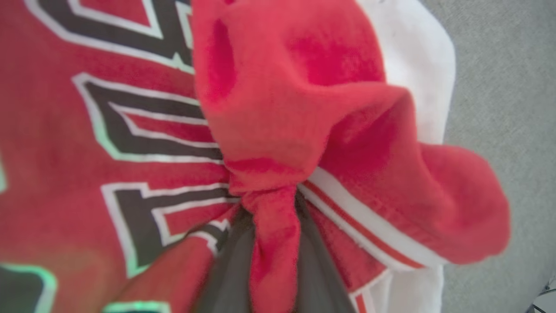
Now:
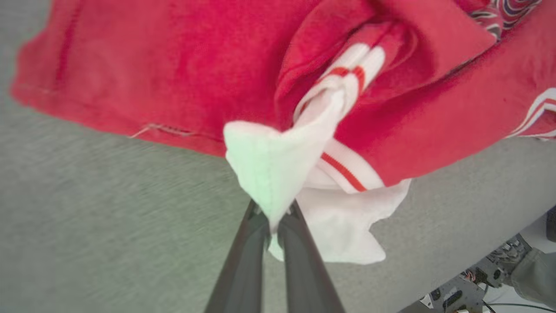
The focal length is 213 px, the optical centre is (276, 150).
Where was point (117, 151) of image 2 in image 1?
out of view
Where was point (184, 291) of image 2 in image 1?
out of view
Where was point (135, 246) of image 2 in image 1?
out of view
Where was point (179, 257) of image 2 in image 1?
out of view
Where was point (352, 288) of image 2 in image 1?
out of view
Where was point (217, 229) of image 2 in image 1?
out of view
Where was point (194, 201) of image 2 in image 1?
out of view
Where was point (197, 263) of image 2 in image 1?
out of view
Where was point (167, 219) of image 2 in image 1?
out of view
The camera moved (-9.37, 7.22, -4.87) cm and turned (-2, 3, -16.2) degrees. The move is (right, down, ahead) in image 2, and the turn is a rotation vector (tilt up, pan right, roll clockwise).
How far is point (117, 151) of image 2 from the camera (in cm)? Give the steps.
Match in image 1: out of view, so can't triangulate
Depth: about 12.4 cm
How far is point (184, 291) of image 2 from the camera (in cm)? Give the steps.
Match in image 1: out of view, so can't triangulate
Depth: about 13.7 cm
